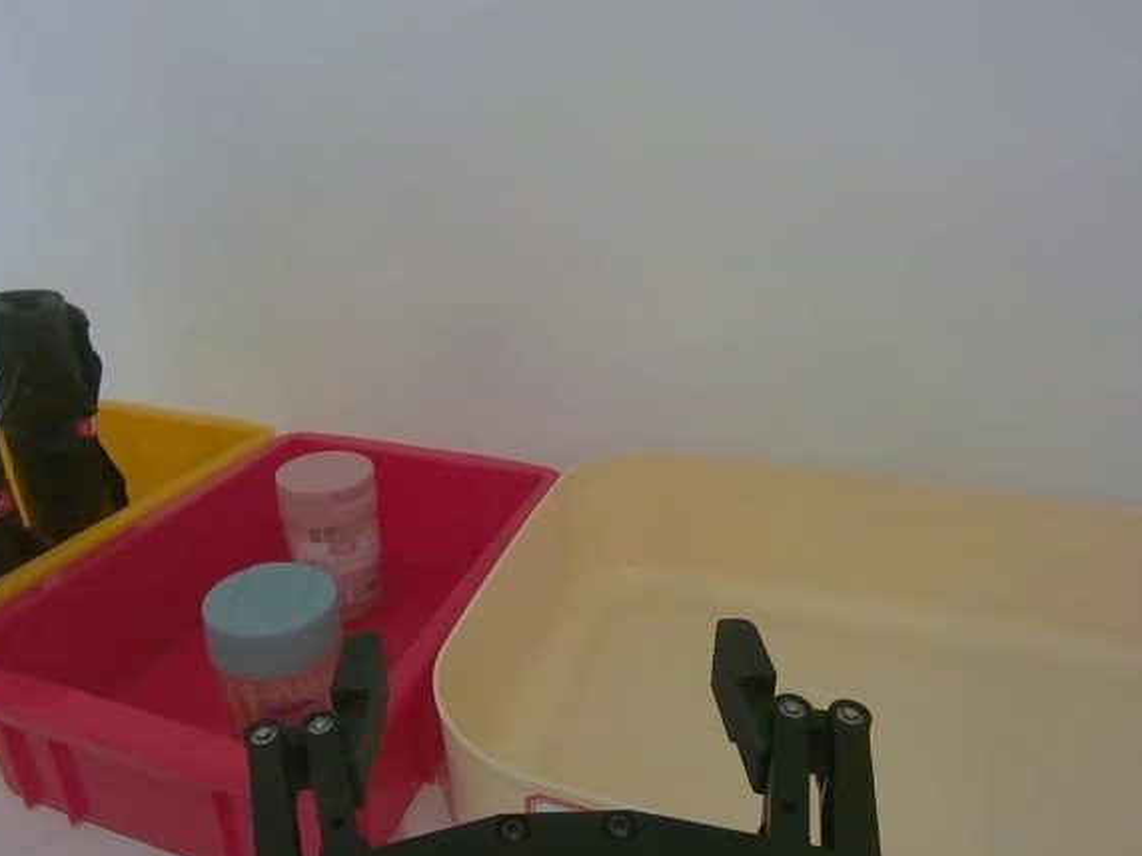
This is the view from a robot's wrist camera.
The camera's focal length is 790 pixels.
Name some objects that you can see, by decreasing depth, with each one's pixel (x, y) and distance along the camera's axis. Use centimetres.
1. jar with pink lid: [326, 499], 38.4 cm
2. jar with blue lid: [272, 633], 27.5 cm

